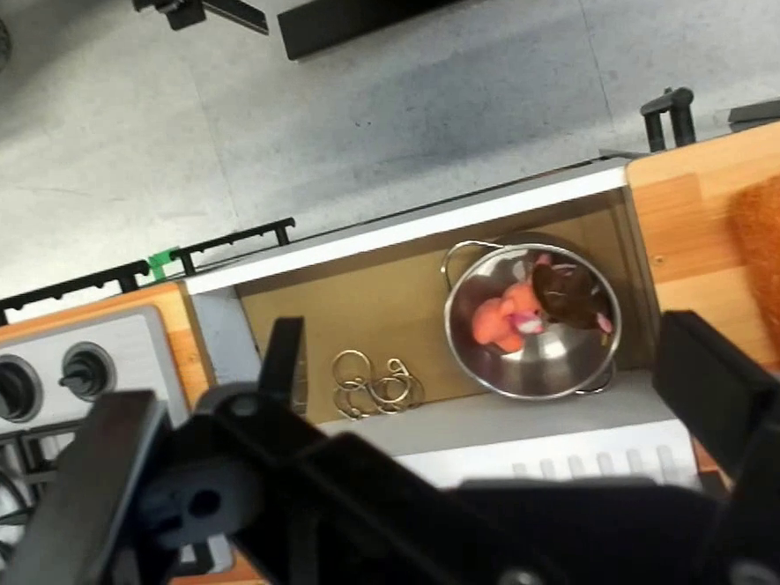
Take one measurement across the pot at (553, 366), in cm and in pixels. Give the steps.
True size: about 12.5 cm
Opposite edges: (443, 319), (622, 323)
Size in pixels = sqrt((622 - 443)^2 + (323 - 319)^2) = 179 px
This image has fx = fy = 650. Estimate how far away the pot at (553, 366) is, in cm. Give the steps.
Depth = focal length * true size / size in pixels = 650 * 12.5 / 179 = 45.4 cm
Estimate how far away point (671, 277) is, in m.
0.391
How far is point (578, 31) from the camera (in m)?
0.907
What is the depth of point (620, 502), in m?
0.092
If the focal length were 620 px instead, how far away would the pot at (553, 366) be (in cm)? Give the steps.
Depth = focal length * true size / size in pixels = 620 * 12.5 / 179 = 43.3 cm
